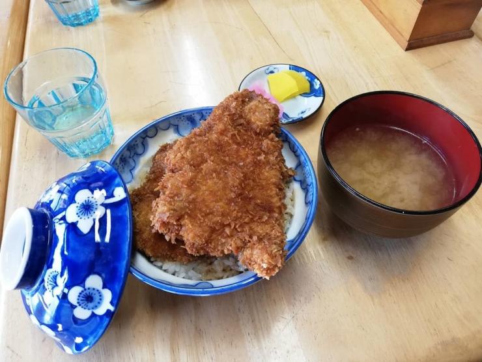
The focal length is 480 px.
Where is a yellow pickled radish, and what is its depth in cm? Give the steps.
Position in the image: (287, 85)
Endpoints: (269, 85), (309, 83)
Size in pixels = √((309 - 269)² + (85 - 83)²) = 40 px
Physical size ≈ 3.7 cm
Distance = focal length · physical size / size in pixels = 480 · 3.7 / 40 = 44.4 cm
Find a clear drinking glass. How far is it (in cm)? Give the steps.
Position in the image: (63, 100)
Endpoints: (27, 59), (105, 147)
Size in pixels = √((105 - 27)² + (147 - 59)²) = 118 px
Physical size ≈ 10.2 cm
Distance = focal length · physical size / size in pixels = 480 · 10.2 / 118 = 41.5 cm
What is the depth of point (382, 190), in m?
0.346
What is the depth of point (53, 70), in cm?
44.8
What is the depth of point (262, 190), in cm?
33.8
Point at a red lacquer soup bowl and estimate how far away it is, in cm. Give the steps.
Position in the image: (413, 123)
Endpoints: (320, 188), (474, 135)
Size in pixels = √((474 - 320)² + (188 - 135)²) = 163 px
Physical size ≈ 11.3 cm
Distance = focal length · physical size / size in pixels = 480 · 11.3 / 163 = 33.3 cm
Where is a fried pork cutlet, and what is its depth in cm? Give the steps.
Position in the image: (228, 185)
Endpoints: (220, 256), (237, 92)
Size in pixels = √((237 - 220)² + (256 - 92)²) = 165 px
Physical size ≈ 11.2 cm
Distance = focal length · physical size / size in pixels = 480 · 11.2 / 165 = 32.6 cm
